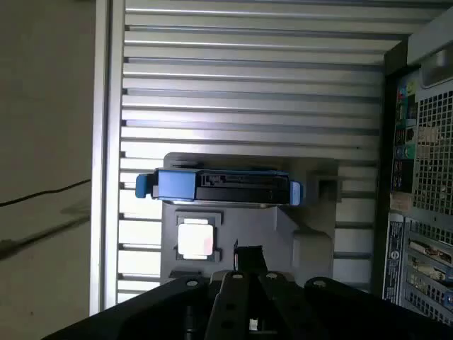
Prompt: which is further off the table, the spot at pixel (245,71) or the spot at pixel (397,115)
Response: spot at pixel (397,115)

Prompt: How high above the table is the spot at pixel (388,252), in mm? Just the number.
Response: 18

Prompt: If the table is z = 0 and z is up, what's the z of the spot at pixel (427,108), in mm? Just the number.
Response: 68

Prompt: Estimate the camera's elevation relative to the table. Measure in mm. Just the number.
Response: 351

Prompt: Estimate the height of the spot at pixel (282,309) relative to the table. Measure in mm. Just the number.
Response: 266

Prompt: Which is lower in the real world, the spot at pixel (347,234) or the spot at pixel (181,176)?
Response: spot at pixel (347,234)

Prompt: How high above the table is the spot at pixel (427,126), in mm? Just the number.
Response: 71

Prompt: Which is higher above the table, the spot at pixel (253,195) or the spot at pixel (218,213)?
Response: spot at pixel (253,195)

